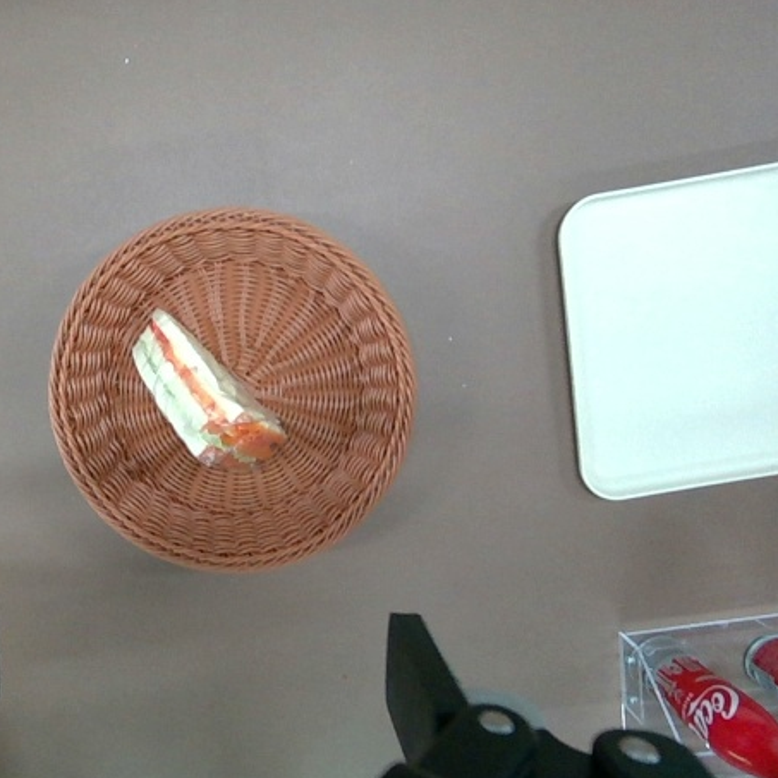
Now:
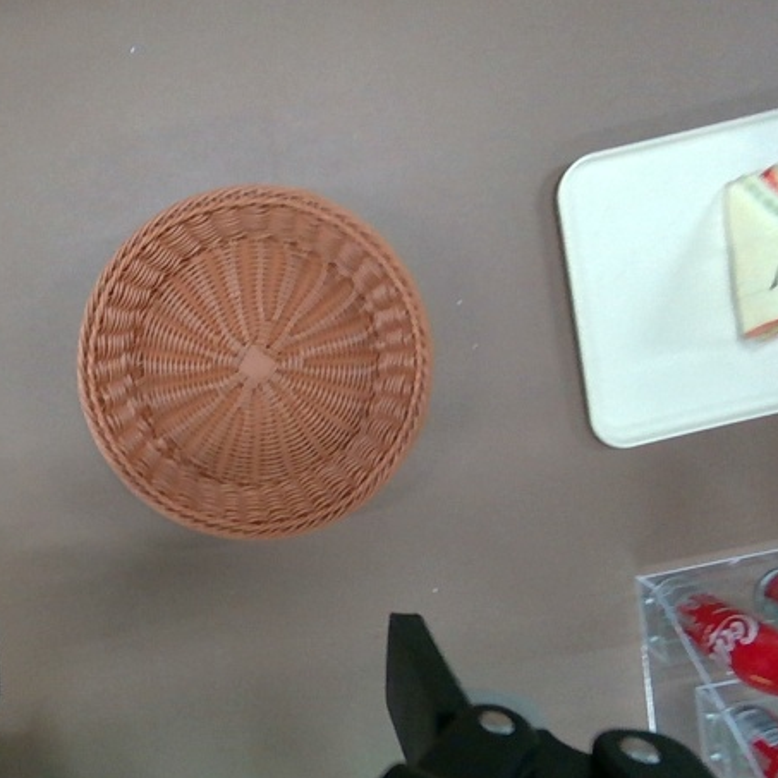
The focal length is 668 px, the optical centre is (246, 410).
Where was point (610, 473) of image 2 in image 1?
[598, 524]
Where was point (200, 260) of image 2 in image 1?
[183, 280]
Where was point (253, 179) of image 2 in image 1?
[243, 200]
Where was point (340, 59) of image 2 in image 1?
[340, 81]
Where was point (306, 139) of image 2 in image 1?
[300, 162]
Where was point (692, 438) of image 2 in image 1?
[687, 495]
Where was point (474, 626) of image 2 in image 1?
hidden
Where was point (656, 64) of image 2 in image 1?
[671, 104]
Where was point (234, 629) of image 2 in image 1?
[199, 658]
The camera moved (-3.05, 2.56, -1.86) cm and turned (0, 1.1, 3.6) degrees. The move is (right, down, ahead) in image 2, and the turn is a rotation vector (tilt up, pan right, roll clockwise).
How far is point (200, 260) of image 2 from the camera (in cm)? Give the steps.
Match in image 1: (183, 280)
Lens distortion: small
Without the rotation = (183, 280) rotated by (0, -1.1, -3.6) degrees = (162, 284)
Shift in x = 162 - 200 = -38 px
Pixels from centre = 162 - 246 = -84 px
Depth = (focal length * move right - pixels from centre * move ahead) / shift = (668 * (-3.05) - (-84) * (-1.86)) / (-38) = (-2037.4 - 156.24) / (-38) = -2193.64 / (-38) = 57.7 cm
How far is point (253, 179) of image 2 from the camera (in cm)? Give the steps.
Match in image 1: (243, 200)
Lens distortion: small
Without the rotation = (243, 200) rotated by (0, -1.1, -3.6) degrees = (217, 201)
Shift in x = 217 - 253 = -36 px
Pixels from centre = 217 - 246 = -29 px
Depth = (focal length * move right - pixels from centre * move ahead) / shift = (668 * (-3.05) - (-29) * (-1.86)) / (-36) = (-2037.4 - 53.94) / (-36) = -2091.34 / (-36) = 58.1 cm
